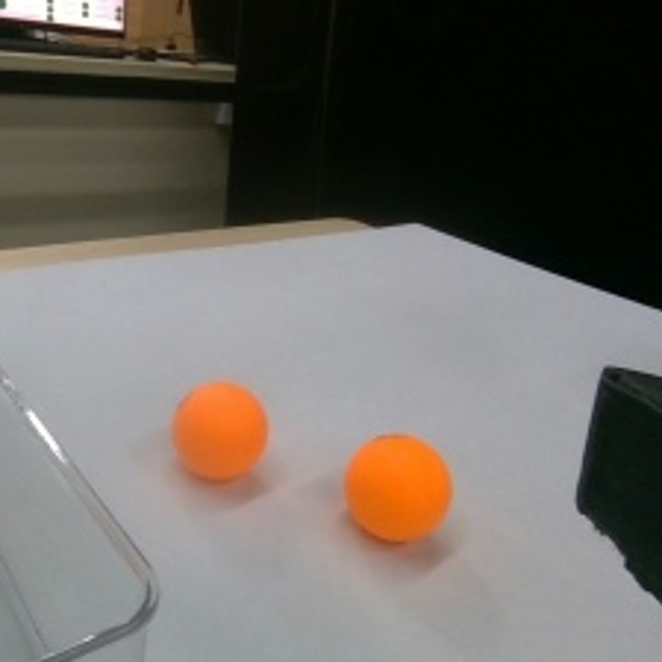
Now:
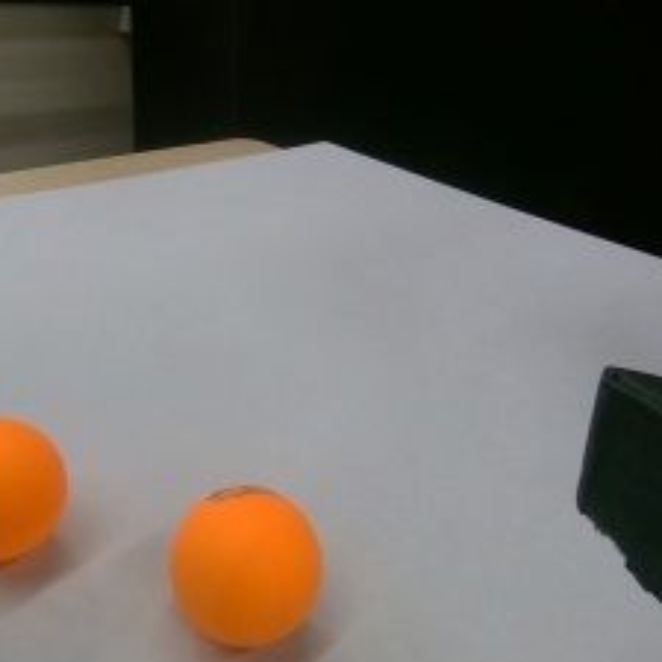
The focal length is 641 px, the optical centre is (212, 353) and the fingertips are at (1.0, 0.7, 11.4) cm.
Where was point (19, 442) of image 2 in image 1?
[237, 398]
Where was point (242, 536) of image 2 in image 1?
[397, 463]
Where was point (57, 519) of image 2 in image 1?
[261, 455]
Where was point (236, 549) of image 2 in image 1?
[393, 471]
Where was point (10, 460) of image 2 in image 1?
[233, 409]
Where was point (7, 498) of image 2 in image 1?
[233, 432]
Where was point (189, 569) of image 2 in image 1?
[362, 481]
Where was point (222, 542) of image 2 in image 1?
[383, 466]
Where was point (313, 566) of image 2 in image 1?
[446, 488]
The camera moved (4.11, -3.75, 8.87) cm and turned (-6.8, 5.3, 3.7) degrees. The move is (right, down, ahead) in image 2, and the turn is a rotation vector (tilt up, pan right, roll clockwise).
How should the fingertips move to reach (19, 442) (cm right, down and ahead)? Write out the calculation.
In image 1: (237, 398)
Lens distortion: small
Corrected for the turn = (237, 398) rotated by (6.8, -5.3, -3.7) degrees = (178, 322)
Disparity in x = 178 - 19 = 159 px
Pixels from centre = 178 - 212 = -34 px
Depth = (focal length * move right - pixels from centre * move ahead) / disparity = (641 * 4.11 - (-34) * 8.87) / 159 = (2634.51 - (-301.58)) / 159 = 2936.09 / 159 = 18.5 cm
Right of the camera = (x - centre x) * depth / focal length = (19 - 212) * 18.5 / 641 = -5.6 cm
Down from the camera = (y - centre y) * depth / focal length = (442 - 353) * 18.5 / 641 = 2.6 cm
Offset = (right, down, depth) - fingertips = (-5.6, 2.6, 18.5) - (1.0, 0.7, 11.4) = (-6.6, 1.9, 7.1) cm
Between the fingers? no
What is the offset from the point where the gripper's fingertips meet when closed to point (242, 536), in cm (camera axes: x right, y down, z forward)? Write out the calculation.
In image 1: (397, 463)
Lens distortion: small
Corrected for the turn = (397, 463) rotated by (6.8, -5.3, -3.7) degrees = (336, 375)
Disparity in y = 375 - 536 = -161 px
Pixels from centre = 375 - 353 = 22 px
Depth = (focal length * move down - pixels from centre * move ahead) / disparity = (641 * (-3.75) - 22 * 8.87) / (-161) = (-2403.75 - 195.14) / (-161) = -2598.89 / (-161) = 16.1 cm
Right of the camera = (x - centre x) * depth / focal length = (242 - 212) * 16.1 / 641 = 0.8 cm
Down from the camera = (y - centre y) * depth / focal length = (536 - 353) * 16.1 / 641 = 4.6 cm
Offset = (right, down, depth) - fingertips = (0.8, 4.6, 16.1) - (1.0, 0.7, 11.4) = (-0.2, 3.9, 4.7) cm
Between the fingers? no
